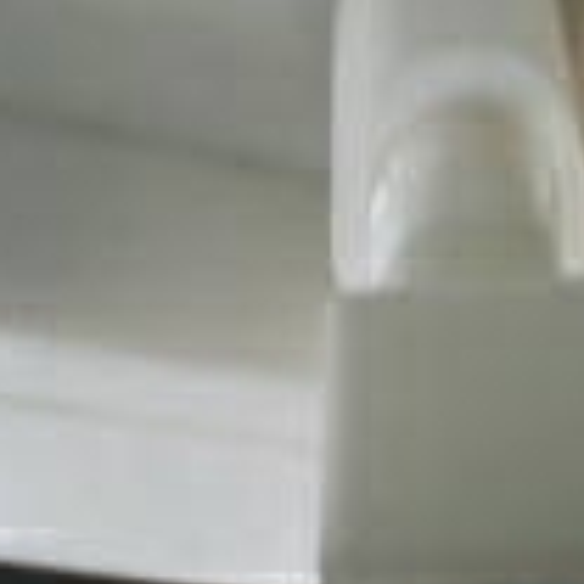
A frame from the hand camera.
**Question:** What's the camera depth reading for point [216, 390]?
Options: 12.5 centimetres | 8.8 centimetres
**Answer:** 12.5 centimetres

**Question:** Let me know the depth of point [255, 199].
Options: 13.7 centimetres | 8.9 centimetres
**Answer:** 13.7 centimetres

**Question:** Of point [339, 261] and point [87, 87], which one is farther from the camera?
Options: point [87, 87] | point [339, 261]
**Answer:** point [87, 87]

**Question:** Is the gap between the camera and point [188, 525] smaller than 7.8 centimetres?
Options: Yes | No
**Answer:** No

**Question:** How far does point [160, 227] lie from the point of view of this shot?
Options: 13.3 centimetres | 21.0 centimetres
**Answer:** 13.3 centimetres

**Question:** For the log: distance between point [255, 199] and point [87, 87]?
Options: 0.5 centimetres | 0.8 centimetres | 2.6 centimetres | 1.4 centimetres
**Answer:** 2.6 centimetres

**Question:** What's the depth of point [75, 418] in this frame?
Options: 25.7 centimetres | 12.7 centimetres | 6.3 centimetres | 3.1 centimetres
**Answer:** 12.7 centimetres

